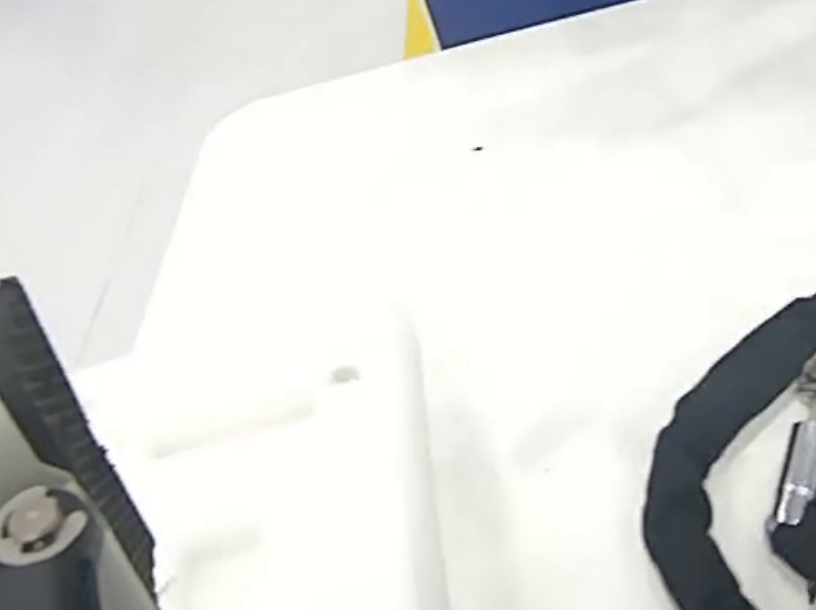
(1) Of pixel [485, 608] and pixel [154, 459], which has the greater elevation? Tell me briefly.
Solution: Pixel [154, 459] is higher.
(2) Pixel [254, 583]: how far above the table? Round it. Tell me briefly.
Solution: Its height is 3 cm.
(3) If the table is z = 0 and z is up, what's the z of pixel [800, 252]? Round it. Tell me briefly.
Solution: Its height is 0 cm.
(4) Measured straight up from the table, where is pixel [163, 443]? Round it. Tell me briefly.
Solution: Its height is 3 cm.
